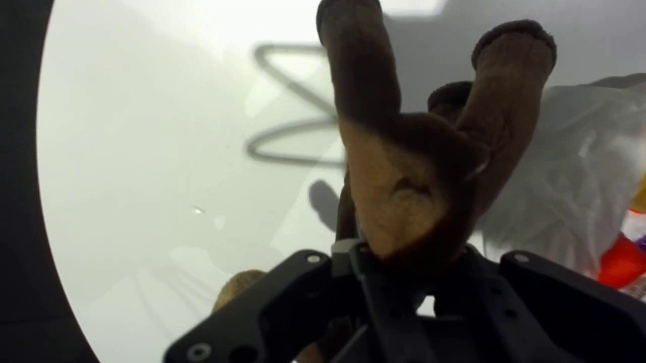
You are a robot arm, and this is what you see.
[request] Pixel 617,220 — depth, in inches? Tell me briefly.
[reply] About 9.8 inches.
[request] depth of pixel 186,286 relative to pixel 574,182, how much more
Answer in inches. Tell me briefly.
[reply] Estimated 5.0 inches.
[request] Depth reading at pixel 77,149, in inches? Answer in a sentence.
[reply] That's 13.1 inches.
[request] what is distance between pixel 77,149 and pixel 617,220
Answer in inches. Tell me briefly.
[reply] ~16.9 inches
